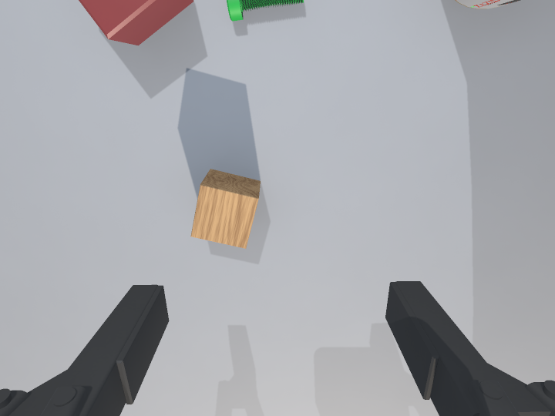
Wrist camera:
**Question:** The block seen at <226, 208> is how far from the camera, in cm?
**Answer:** 19.6cm

**Question:** The surface at <418, 9> is how far from the camera, in cm?
**Answer:** 18.9cm

**Question:** The surface at <270, 206> is how far from the camera, in cm?
**Answer:** 23.3cm

